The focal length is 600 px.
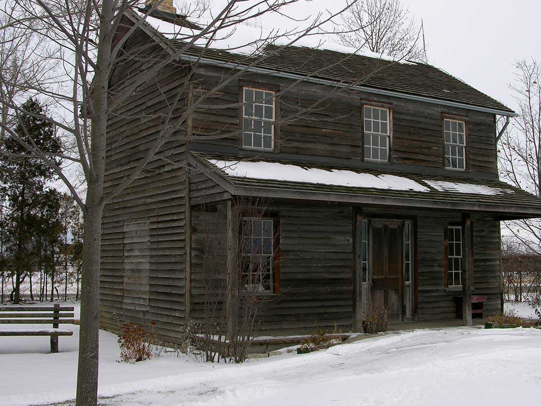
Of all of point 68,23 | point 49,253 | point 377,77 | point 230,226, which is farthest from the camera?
point 49,253

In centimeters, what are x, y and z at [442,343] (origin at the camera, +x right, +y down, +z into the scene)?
(323, 263, 1126)

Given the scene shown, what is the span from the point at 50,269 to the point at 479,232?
20583mm

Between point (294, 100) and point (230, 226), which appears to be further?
point (294, 100)

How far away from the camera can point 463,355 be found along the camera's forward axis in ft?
31.3

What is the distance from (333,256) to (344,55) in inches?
234

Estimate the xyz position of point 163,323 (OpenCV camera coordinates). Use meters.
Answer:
(-2.37, 2.68, 13.56)

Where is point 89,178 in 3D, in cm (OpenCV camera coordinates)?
(-157, -21, 526)

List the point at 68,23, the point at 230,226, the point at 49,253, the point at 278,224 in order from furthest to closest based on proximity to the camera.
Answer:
the point at 49,253
the point at 278,224
the point at 230,226
the point at 68,23

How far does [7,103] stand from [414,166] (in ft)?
43.0

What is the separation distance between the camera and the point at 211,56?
12710 millimetres

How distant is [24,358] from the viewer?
12.2 m

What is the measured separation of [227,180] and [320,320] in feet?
15.8

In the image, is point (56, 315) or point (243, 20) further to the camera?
point (56, 315)

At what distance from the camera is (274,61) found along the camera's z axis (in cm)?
1451

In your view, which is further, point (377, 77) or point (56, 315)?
point (377, 77)

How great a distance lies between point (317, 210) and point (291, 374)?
5.33 metres

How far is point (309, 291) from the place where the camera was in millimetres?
14051

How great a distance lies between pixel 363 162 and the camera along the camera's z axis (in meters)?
15.5

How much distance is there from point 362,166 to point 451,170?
10.9 feet

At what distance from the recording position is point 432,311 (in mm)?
16157

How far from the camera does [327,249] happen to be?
1436cm

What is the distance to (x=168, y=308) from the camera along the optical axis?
13.4 metres
